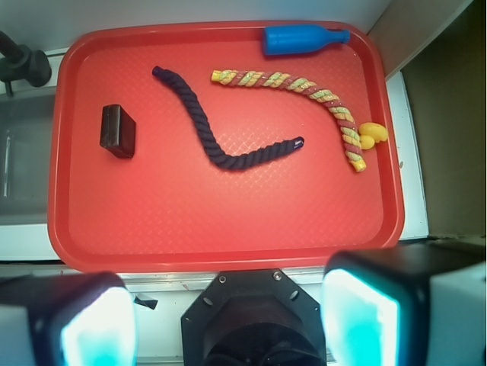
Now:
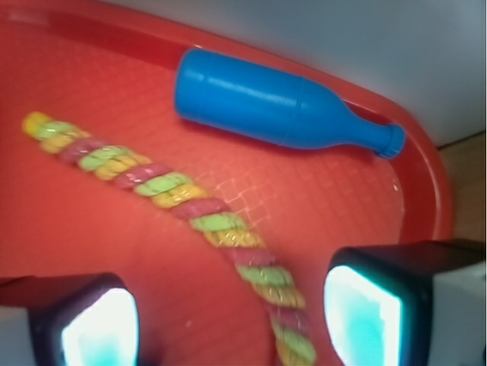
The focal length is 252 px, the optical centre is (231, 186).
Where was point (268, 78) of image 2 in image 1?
[297, 28]
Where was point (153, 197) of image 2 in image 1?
[272, 84]
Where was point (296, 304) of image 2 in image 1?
[334, 97]
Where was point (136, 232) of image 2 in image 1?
[269, 100]
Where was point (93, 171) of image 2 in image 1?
[245, 84]
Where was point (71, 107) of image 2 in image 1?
[223, 66]
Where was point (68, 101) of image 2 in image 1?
[220, 64]
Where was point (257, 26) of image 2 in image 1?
[285, 12]
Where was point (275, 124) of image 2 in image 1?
[304, 43]
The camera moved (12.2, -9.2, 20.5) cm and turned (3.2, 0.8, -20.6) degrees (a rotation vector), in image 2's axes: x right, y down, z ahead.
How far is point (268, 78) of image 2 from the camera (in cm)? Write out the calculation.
In image 1: (297, 28)
Lens distortion: too large to triangulate
Depth ≈ 10.9 cm
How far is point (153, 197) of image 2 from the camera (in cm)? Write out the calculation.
In image 1: (272, 84)
Lens distortion: small
Corrected for the turn = (272, 84) rotated by (-3.2, -0.8, 20.6) degrees = (298, 120)
Shift in x = 298 - 153 = 145 px
Pixels from centre = 298 - 231 = 67 px
Depth = (focal length · move right - pixels from centre · move ahead) / shift = (252 · 12.2 - 67 · 20.5) / 145 = (3074.4 - 1373.5) / 145 = 1700.9 / 145 = 11.7 cm
